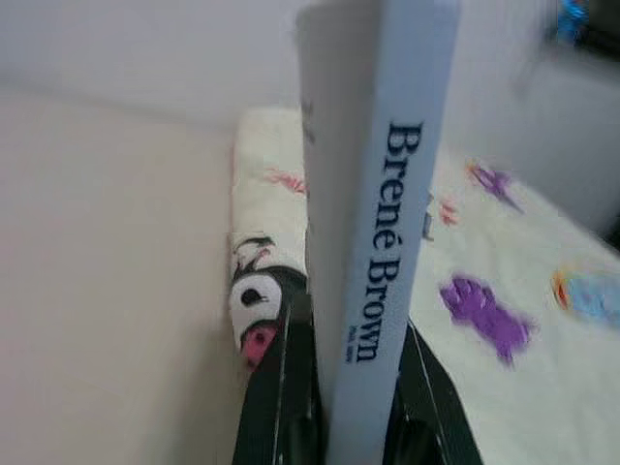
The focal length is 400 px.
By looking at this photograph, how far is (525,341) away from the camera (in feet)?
1.257

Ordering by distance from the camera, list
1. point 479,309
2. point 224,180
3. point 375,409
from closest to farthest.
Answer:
point 375,409, point 479,309, point 224,180

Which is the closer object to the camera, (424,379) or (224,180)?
(424,379)

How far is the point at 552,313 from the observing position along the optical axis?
17.45 inches

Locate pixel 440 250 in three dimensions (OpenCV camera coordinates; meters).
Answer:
(0.164, 0.025, 0.507)

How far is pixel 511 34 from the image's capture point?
80.8cm

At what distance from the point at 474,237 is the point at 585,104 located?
1.794ft

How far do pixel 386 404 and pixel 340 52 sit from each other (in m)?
0.053

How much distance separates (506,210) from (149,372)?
0.641 meters

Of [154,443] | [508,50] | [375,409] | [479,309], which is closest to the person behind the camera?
[375,409]

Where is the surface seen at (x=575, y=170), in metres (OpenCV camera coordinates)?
(0.609, -0.140, 0.907)

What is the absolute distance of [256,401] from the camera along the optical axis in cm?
6.5

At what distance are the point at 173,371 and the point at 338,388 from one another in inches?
10.04

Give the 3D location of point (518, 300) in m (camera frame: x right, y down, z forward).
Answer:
(0.236, 0.080, 0.449)

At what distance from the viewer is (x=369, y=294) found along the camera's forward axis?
0.059 metres

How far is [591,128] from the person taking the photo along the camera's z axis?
0.877 meters

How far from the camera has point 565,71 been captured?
83.5cm

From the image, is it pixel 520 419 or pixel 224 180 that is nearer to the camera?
pixel 520 419

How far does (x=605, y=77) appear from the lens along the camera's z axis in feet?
2.785

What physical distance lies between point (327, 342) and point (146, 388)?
0.815 feet

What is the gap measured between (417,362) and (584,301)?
521 mm

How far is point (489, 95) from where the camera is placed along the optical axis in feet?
2.710
